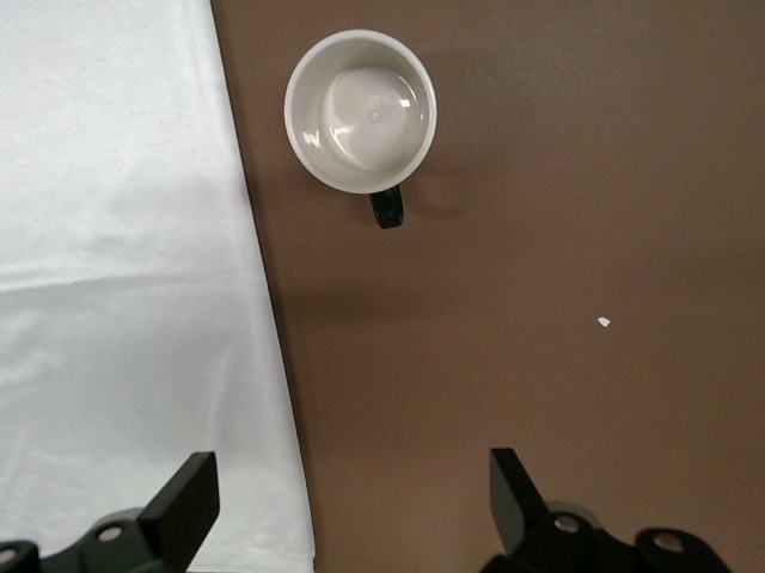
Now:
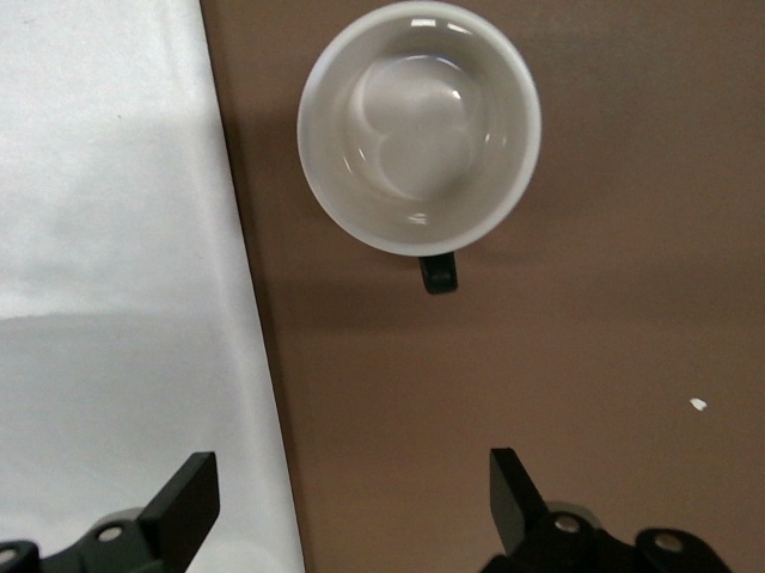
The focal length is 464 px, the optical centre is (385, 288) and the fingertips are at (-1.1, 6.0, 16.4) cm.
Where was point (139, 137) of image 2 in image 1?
[175, 136]
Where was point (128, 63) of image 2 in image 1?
[168, 84]
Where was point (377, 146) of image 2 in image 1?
[345, 134]
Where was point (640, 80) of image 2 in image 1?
[524, 77]
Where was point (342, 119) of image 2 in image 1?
[319, 115]
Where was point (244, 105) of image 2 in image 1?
[250, 110]
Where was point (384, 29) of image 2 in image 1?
[336, 49]
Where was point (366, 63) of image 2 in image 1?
[332, 76]
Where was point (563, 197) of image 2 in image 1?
[480, 163]
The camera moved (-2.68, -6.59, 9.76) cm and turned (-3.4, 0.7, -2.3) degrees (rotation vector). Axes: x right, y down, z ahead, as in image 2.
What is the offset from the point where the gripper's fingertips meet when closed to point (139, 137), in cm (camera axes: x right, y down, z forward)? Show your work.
In image 1: (175, 136)
Lens distortion: small
Corrected for the turn = (175, 136) rotated by (3.4, -0.7, 2.3) degrees = (170, 95)
Disparity in y = 95 - 137 = -42 px
Pixels from centre = 95 - 288 = -193 px
Depth = (focal length · move down - pixels from centre · move ahead) / disparity = (464 · (-6.59) - (-193) · 9.76) / (-42) = (-3057.76 - (-1883.68)) / (-42) = -1174.08 / (-42) = 28.0 cm
Right of the camera ≈ -15.0 cm
Down from the camera ≈ -9.2 cm
Offset = (right, down, depth) - fingertips = (-15.0, -9.2, 28.0) - (-1.1, 6.0, 16.4) = (-13.9, -15.2, 11.6) cm
Would the fingertips close on that exact spot? no
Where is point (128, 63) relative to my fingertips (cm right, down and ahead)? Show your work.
In image 1: (168, 84)
Lens distortion: small
Corrected for the turn = (168, 84) rotated by (3.4, -0.7, 2.3) degrees = (164, 40)
Disparity in x = 164 - 128 = 36 px
Pixels from centre = 164 - 385 = -221 px
Depth = (focal length · move right - pixels from centre · move ahead) / disparity = (464 · (-2.68) - (-221) · 9.76) / 36 = (-1243.52 - (-2156.96)) / 36 = 913.44 / 36 = 25.4 cm
Right of the camera ≈ -14.3 cm
Down from the camera ≈ -12.5 cm
Offset = (right, down, depth) - fingertips = (-14.3, -12.5, 25.4) - (-1.1, 6.0, 16.4) = (-13.2, -18.5, 9.0) cm
Would the fingertips close on that exact spot? no
